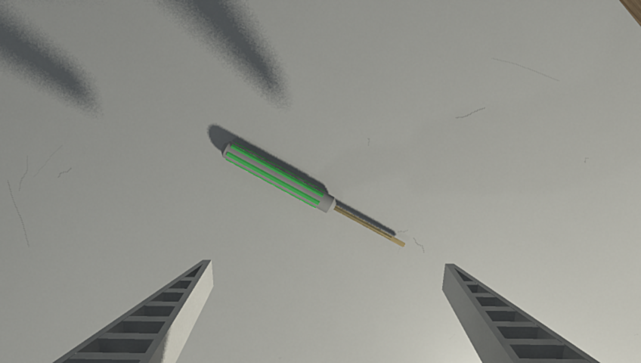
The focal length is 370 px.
(1) Say how far the surface at [543, 201] is from the screwdriver @ [290, 183]. Round it. Use a full sentence.
Solution: In the real scene, the surface at [543, 201] and the screwdriver @ [290, 183] are separated by 17 cm, point to point.
(2) So how far away from us is the screwdriver @ [290, 183] in this picture? Round it. Use a full sentence.
Solution: Seen from the camera, the screwdriver @ [290, 183] lies at a depth of 22 cm.
(3) Find the distance between the surface at [346, 79] and the camera. Round it. Use a full sentence.
Solution: The distance from the camera to the surface at [346, 79] comes out to 23 cm.
(4) How much distance separates the camera from the surface at [585, 347]? Round it. Use a full sentence.
Solution: Seen from the camera, the surface at [585, 347] lies at a depth of 25 cm.
(5) Please report the distance between the lens and the surface at [209, 206]. Round it. Use a full sentence.
Solution: The camera sees the surface at [209, 206] at a depth of 23 cm.
(6) What is the depth value of the surface at [140, 227]? Round it. Use a full sentence.
Solution: Along the camera's viewing axis, the surface at [140, 227] is 23 cm out.
(7) What's the length of the vector from the surface at [585, 347] to the surface at [249, 108]? Round it. Use a full sentence.
Solution: The distance from the surface at [585, 347] to the surface at [249, 108] is 28 cm.
(8) Would you say the surface at [215, 168] lies more than 60 cm from where the camera is?
Solution: no
